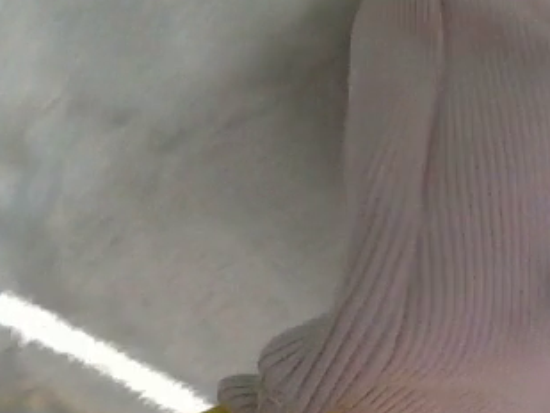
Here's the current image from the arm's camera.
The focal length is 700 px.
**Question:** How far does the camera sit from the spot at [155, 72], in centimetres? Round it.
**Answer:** 19 cm

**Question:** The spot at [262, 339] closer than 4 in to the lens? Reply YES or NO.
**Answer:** NO

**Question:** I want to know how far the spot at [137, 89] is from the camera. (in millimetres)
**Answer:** 188 mm

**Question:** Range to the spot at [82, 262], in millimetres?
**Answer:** 196 mm

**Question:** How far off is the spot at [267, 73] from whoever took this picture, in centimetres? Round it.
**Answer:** 20 cm

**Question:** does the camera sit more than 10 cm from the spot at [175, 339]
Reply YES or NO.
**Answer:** YES

